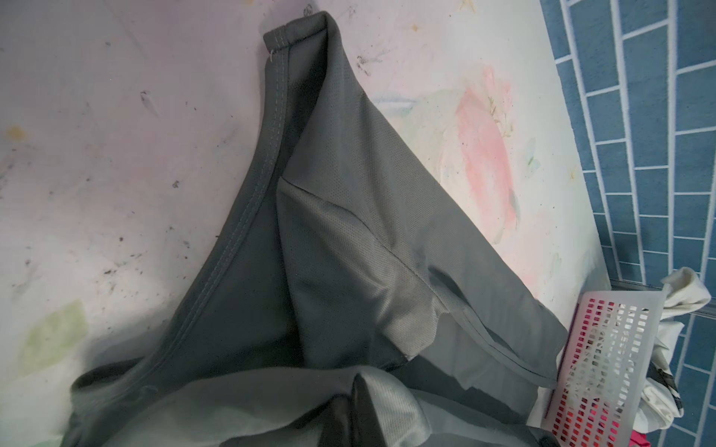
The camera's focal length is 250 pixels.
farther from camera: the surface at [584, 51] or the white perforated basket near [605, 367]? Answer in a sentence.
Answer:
Of the surface at [584, 51] and the white perforated basket near [605, 367], the one with the larger depth is the white perforated basket near [605, 367].
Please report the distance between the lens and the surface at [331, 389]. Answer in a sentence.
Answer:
The distance between the lens and the surface at [331, 389] is 9.1 centimetres.
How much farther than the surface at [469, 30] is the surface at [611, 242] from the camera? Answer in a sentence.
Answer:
The surface at [611, 242] sits deeper in the scene than the surface at [469, 30], by 34.5 centimetres.
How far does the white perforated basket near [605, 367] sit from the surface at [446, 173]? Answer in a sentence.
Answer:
Measured point to point, the surface at [446, 173] and the white perforated basket near [605, 367] are 48.4 centimetres apart.
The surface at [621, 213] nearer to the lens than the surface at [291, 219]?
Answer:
No.
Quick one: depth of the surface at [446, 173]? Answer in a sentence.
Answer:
Seen from the camera, the surface at [446, 173] lies at a depth of 23.6 centimetres.
